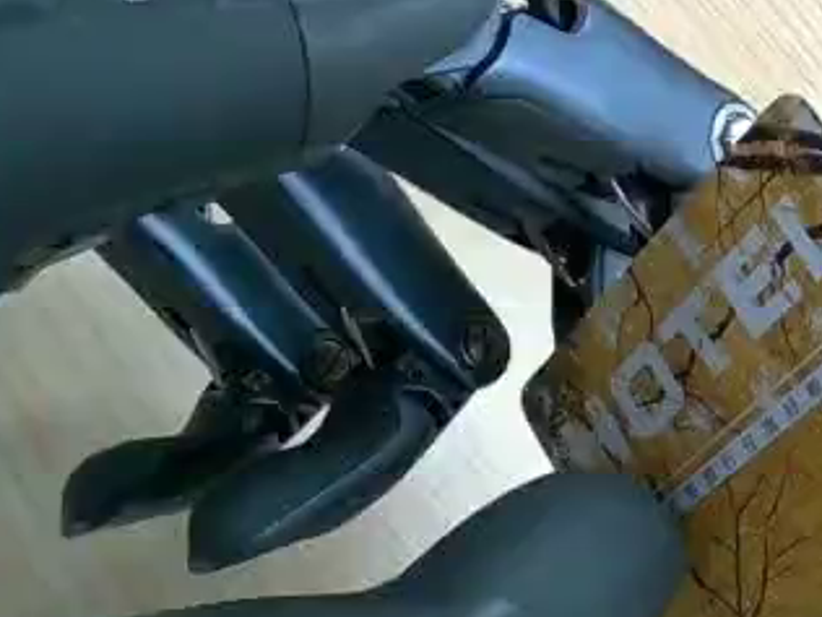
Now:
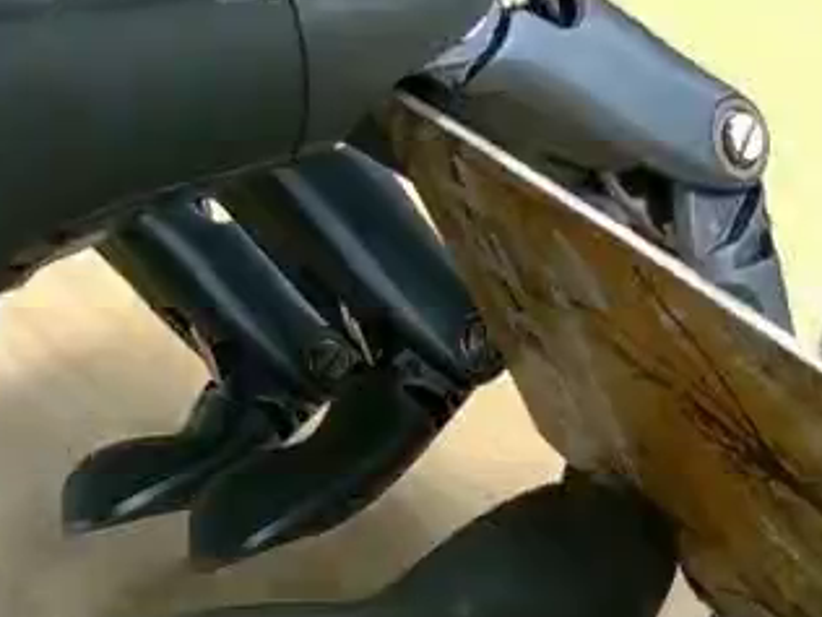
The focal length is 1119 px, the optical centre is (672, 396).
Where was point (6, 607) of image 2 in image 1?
out of view
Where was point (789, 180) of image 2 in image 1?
out of view
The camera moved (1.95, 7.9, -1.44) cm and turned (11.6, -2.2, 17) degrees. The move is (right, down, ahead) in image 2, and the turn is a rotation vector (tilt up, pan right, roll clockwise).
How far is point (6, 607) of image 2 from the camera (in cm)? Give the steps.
Same point in image 1: out of view, so can't triangulate
Depth by eye: about 14.8 cm
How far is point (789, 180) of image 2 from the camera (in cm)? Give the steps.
Same point in image 1: out of view, so can't triangulate
Depth by eye: about 24.7 cm
